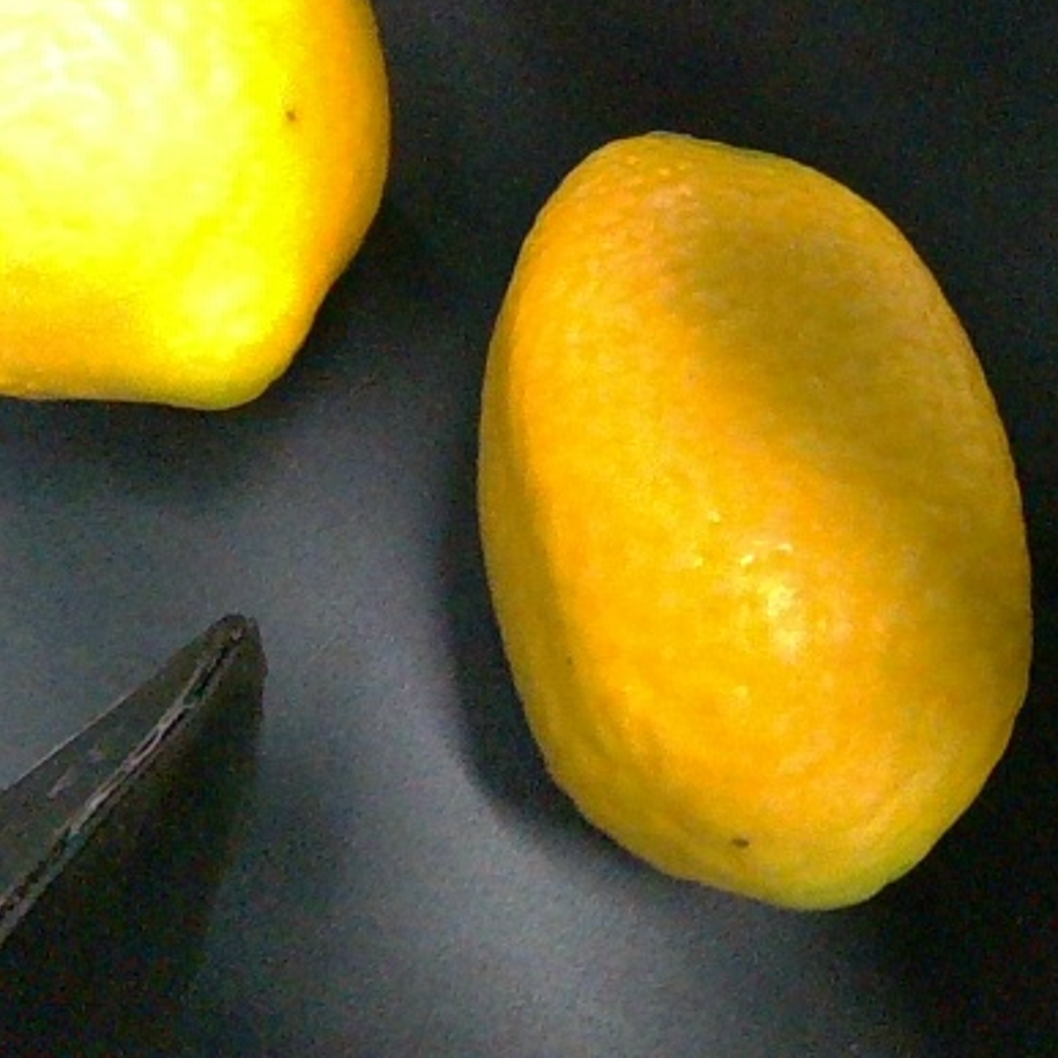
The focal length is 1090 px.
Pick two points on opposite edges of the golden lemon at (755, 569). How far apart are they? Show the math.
Physical size: about 7.3 cm
Edge pixels: (733, 149), (773, 903)
Apparent size = sqrt((773 - 733)^2 + (903 - 149)^2) = 755 px
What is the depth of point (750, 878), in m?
0.092
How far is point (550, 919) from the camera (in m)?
0.119
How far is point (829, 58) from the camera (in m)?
0.167
